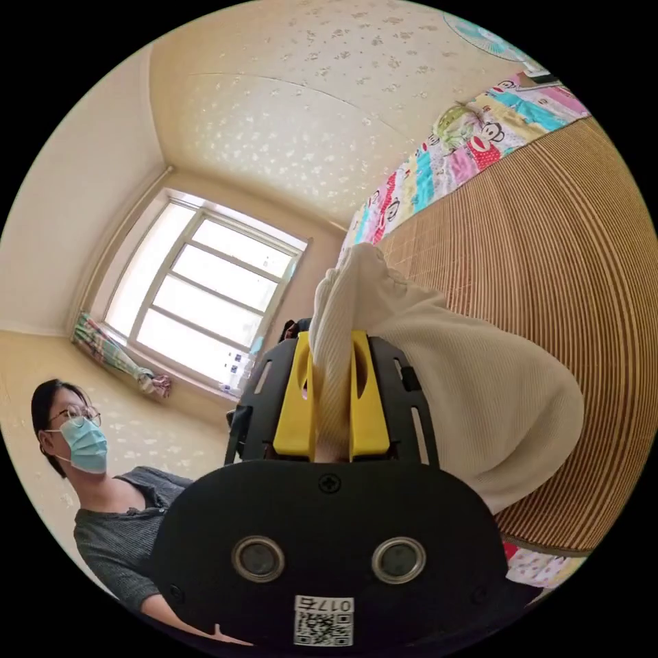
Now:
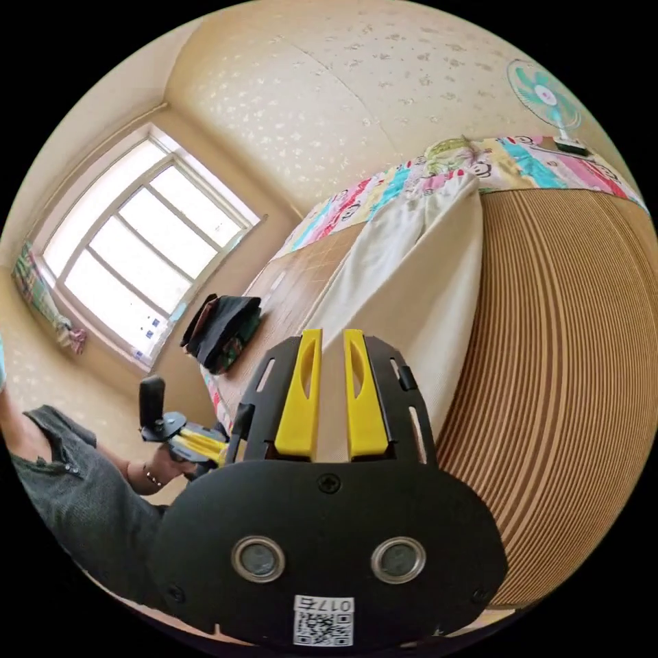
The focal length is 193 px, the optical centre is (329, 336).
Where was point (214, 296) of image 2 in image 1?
[291, 322]
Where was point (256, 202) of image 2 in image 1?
[297, 229]
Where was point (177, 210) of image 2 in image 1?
[228, 256]
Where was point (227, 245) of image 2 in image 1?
[284, 274]
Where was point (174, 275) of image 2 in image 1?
[244, 313]
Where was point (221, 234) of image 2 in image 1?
[275, 266]
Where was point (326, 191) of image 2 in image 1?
[359, 198]
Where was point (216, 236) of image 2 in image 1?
[271, 269]
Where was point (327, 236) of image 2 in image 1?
[381, 240]
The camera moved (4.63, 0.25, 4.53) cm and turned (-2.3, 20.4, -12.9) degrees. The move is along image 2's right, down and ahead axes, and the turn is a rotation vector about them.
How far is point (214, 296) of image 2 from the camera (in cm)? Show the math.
In image 1: (291, 322)
Lens distortion: too large to triangulate
Estimated depth ≈ 88.1 cm
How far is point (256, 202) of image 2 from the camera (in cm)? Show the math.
In image 1: (297, 229)
Lens distortion: too large to triangulate
Estimated depth ≈ 155.8 cm
